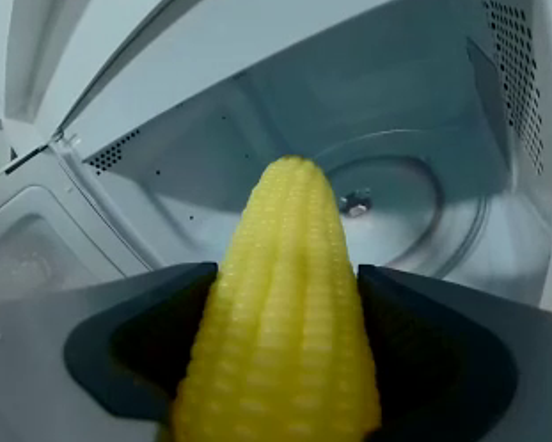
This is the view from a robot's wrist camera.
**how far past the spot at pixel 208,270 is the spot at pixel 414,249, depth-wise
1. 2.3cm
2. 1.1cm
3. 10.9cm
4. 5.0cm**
3.

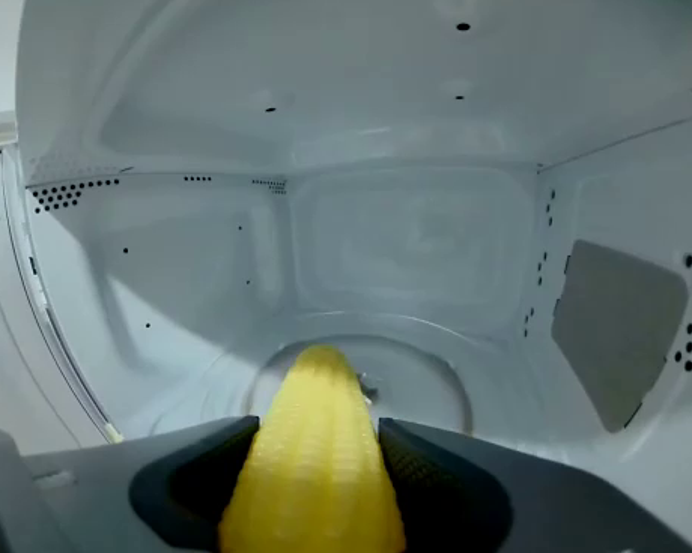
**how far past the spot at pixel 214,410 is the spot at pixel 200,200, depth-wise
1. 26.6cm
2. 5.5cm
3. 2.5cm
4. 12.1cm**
2.

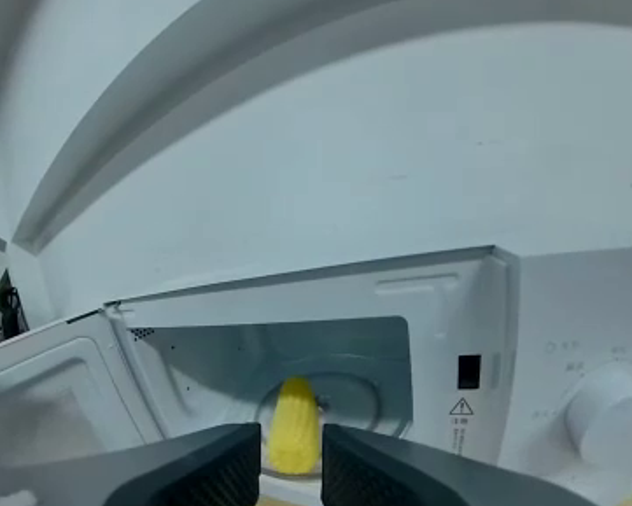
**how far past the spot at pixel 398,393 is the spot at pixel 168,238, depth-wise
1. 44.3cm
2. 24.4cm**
1.

